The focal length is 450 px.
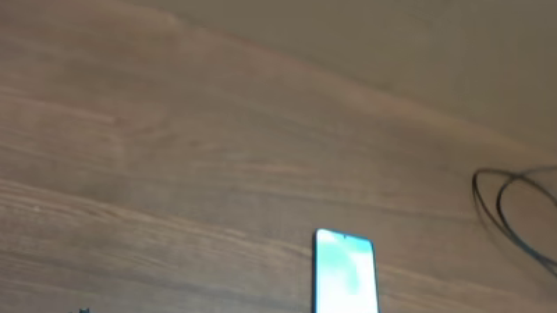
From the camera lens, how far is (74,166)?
0.484 metres

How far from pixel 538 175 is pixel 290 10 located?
20.74 inches

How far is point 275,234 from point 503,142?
544mm

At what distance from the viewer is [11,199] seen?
17.18 inches

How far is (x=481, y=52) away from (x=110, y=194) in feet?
2.018

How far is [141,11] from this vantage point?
27.65 inches

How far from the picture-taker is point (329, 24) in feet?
2.378

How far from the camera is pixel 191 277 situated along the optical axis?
0.440m

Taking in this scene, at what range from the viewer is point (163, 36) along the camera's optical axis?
684 mm

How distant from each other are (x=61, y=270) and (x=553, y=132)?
874mm

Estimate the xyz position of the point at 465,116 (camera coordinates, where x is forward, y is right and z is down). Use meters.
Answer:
(0.837, 0.354, -0.076)

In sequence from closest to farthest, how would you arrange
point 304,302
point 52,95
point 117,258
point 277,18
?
point 117,258 → point 304,302 → point 52,95 → point 277,18

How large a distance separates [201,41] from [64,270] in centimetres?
41.3

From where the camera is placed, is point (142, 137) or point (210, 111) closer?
point (142, 137)

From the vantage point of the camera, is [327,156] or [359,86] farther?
[359,86]

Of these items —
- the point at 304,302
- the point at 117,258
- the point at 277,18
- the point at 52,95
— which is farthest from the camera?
the point at 277,18

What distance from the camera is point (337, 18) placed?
717 millimetres

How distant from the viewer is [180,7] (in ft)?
2.352

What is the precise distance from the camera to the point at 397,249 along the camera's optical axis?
55.3 cm

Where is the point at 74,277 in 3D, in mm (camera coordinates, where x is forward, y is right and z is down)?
(406, -179, 107)

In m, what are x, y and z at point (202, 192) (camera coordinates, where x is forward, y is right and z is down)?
(0.515, -0.084, 0.041)

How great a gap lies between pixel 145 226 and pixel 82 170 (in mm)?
91

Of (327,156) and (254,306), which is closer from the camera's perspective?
(254,306)
